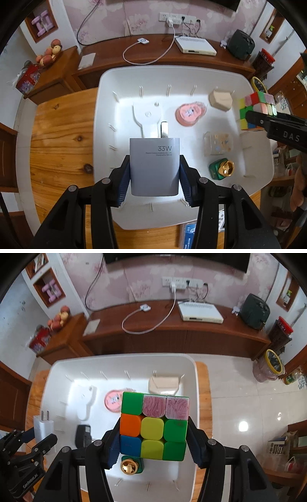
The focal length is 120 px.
Check the photo: how much farther is the pink round tape dispenser seen at <190, 115> than the white plastic bin seen at <107, 100> (m)? No need to be exact.
0.04 m
If I'm looking through this camera, how far away is the beige block seen at <221, 100> (m)? No need to be exact.
0.24 m
Straight-line distance, the beige block seen at <221, 100> to pixel <183, 224> (m)? No need to be exact.
0.27 m
I'd like the distance from the camera to the gold cap seen at <222, 169>. Report lengths in m. No need to be exact.
0.17 m
Is pixel <173, 118> nearer to the camera than pixel <163, 49>, or the other way round?
Pixel <173, 118>
Give the depth of pixel <157, 203> relative to the camera. Report lengths in m. No need to be exact.
0.18 m
